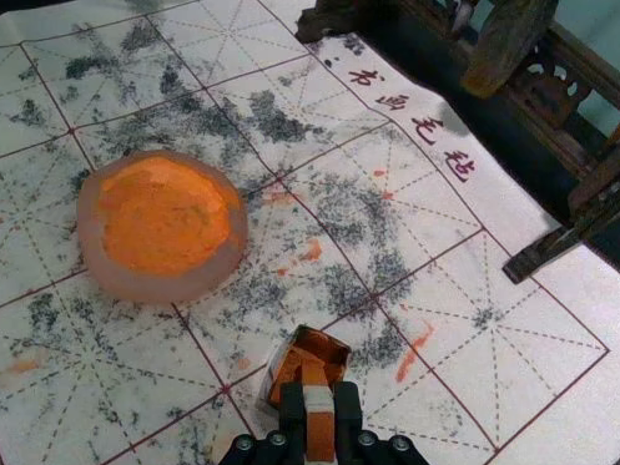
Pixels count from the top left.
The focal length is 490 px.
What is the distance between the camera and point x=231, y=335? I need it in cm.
Its depth is about 26 cm.
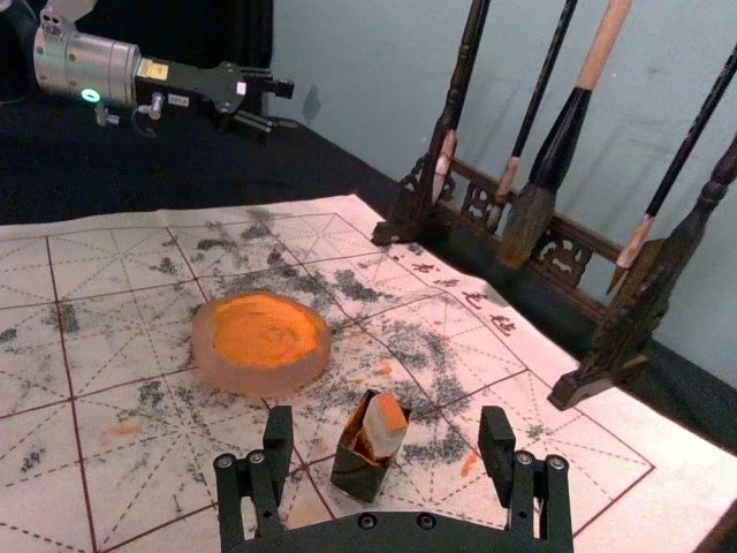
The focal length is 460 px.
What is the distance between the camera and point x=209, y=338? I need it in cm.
Its depth is about 30 cm.
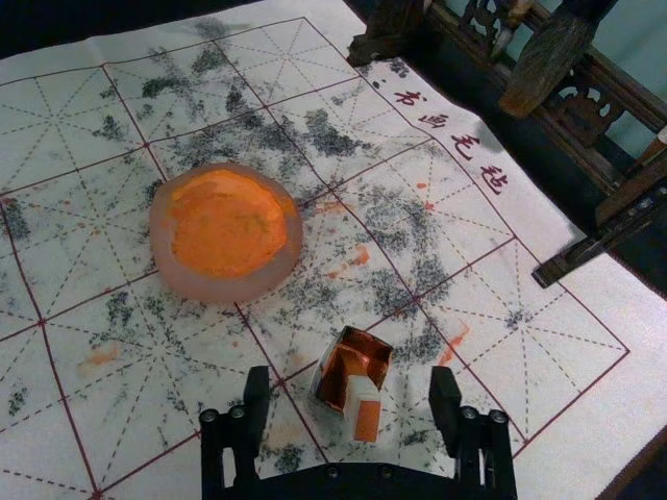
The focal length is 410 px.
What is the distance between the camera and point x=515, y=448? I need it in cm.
Its depth is about 22 cm.
